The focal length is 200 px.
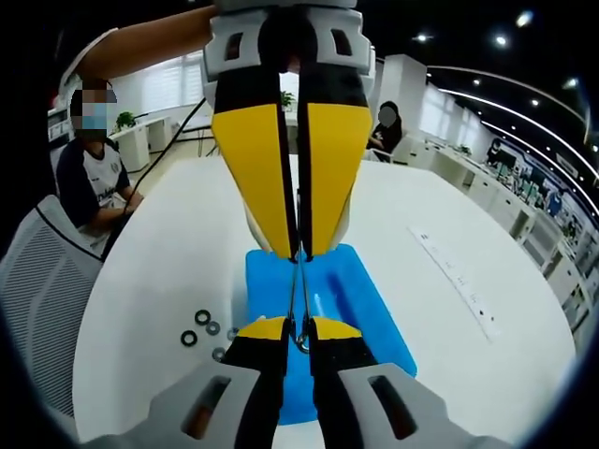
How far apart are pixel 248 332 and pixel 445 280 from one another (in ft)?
1.065

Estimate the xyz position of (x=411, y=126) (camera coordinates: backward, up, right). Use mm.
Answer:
(-3473, 2278, 2453)

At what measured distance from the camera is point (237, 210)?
0.353 m

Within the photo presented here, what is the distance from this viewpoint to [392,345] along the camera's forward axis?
0.138 m

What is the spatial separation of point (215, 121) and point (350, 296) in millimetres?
214

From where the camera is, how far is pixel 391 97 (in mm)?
3045

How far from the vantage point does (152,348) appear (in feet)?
0.440

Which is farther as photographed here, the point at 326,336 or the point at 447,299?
the point at 447,299

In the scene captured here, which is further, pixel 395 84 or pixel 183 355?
pixel 395 84

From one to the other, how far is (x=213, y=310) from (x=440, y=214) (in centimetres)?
56.2

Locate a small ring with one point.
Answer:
(303, 344)

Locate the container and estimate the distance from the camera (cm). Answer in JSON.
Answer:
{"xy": [370, 312], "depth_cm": 17.6}

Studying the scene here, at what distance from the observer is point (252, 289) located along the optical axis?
0.180 metres

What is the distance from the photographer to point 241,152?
53 millimetres

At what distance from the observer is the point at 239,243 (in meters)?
0.285

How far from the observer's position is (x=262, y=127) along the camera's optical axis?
0.172 ft

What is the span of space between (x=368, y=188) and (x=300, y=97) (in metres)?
0.494

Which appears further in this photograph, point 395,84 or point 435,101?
point 435,101

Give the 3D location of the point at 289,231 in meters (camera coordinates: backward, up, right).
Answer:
(-0.058, -0.001, -0.003)
